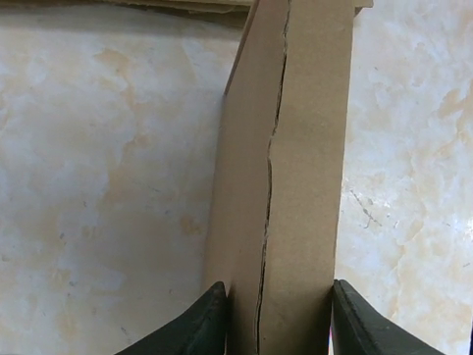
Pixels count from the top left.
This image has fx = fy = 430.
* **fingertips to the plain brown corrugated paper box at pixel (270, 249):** 29 millimetres.
